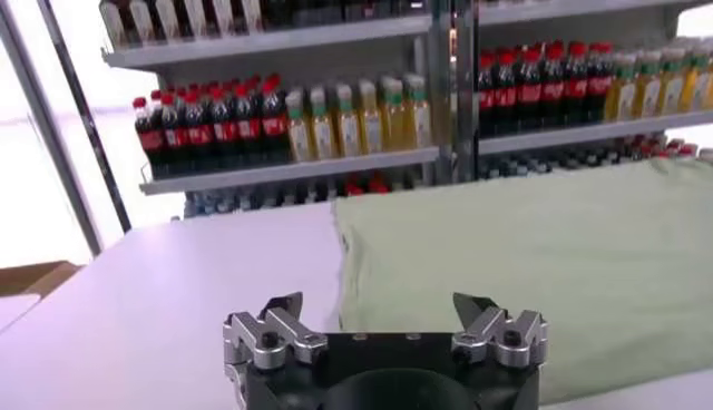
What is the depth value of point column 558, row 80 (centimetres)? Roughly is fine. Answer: about 107 cm
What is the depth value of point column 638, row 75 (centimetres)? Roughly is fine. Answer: about 109 cm
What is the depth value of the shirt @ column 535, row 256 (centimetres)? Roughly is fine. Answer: about 39 cm
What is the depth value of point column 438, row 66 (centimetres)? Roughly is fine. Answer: about 101 cm
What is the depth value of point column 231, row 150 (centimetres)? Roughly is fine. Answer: about 108 cm
